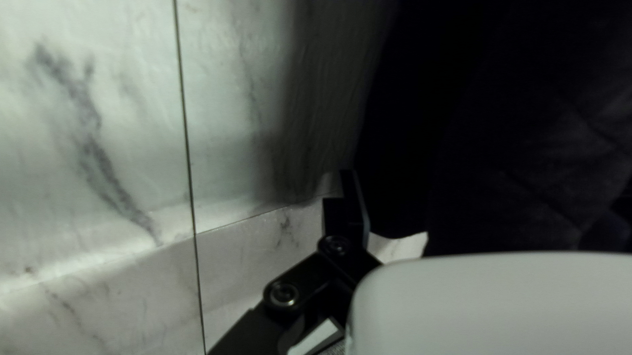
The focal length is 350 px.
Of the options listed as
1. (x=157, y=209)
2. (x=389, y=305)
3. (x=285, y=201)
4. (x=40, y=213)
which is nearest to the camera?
(x=389, y=305)

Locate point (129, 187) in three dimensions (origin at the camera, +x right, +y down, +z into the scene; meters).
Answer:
(-0.055, 0.003, 0.107)

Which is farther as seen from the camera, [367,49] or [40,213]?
[367,49]

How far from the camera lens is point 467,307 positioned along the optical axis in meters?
0.068

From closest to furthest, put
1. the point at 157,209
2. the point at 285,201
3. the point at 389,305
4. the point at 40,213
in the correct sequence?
1. the point at 389,305
2. the point at 40,213
3. the point at 157,209
4. the point at 285,201

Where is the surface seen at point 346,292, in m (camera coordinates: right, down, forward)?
(0.011, 0.032, 0.098)

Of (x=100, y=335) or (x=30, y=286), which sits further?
(x=100, y=335)

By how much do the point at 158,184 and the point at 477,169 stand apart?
9.6 centimetres

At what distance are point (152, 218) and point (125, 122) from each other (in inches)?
1.39

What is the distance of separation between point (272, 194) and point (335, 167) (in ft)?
0.108

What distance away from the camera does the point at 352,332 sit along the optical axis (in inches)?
2.78

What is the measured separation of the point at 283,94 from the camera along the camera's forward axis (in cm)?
12.2

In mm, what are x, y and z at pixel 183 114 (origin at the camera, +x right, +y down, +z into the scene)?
(-37, -20, 105)

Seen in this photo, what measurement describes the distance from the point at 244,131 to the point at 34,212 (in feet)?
0.212

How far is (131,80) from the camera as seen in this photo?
0.093m

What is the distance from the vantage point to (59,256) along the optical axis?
0.105 metres

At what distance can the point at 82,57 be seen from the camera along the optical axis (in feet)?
0.276

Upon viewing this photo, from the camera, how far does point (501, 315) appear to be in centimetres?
6.6

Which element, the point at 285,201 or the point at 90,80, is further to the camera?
the point at 285,201

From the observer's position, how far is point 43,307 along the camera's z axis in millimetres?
111

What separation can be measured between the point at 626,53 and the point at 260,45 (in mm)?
90

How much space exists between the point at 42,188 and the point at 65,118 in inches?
0.83

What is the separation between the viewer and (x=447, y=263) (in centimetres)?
7.8
